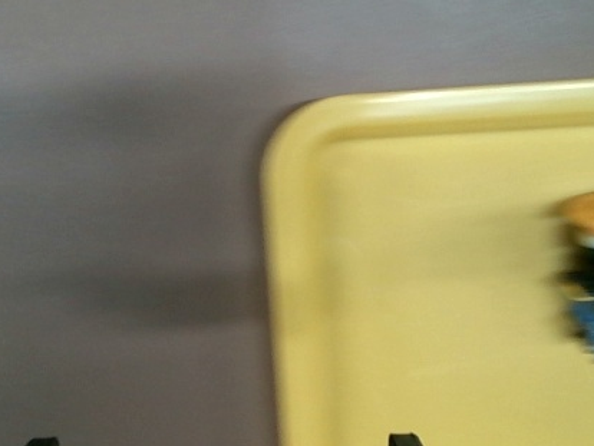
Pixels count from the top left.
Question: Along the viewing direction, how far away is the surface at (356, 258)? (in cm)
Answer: 29.6 cm

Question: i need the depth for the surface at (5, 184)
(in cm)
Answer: 28.4 cm

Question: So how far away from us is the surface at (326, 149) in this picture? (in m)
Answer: 0.276 m

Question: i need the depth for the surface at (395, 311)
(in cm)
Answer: 30.5 cm

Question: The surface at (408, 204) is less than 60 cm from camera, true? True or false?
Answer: true

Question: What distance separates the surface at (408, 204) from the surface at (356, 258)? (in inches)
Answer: 1.5 in

